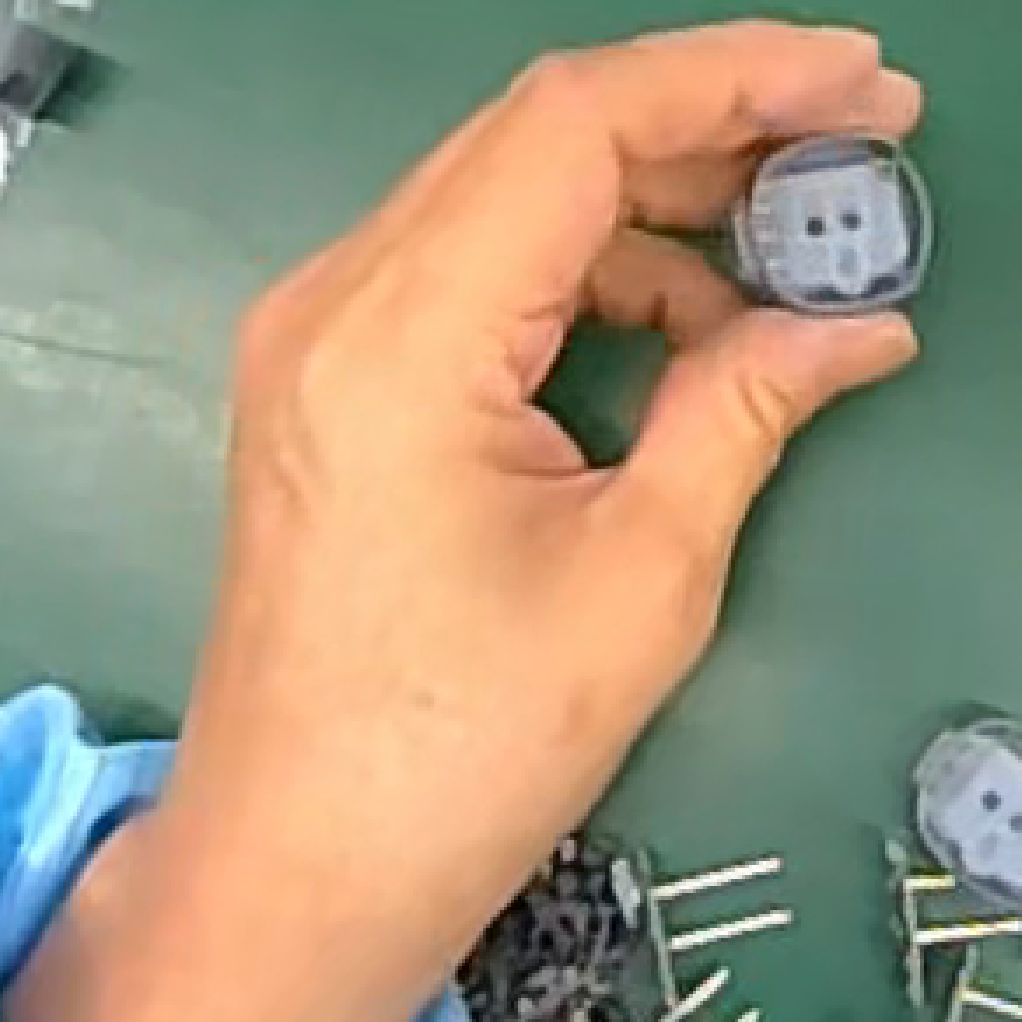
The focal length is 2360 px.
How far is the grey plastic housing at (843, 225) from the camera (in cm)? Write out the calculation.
Endpoints: (729, 224), (933, 224)
Physical size ≈ 2.9 cm
Size in pixels = 933 - 729 = 204 px
Depth = focal length * physical size / size in pixels = 2360 * 2.9 / 204 = 33.5 cm
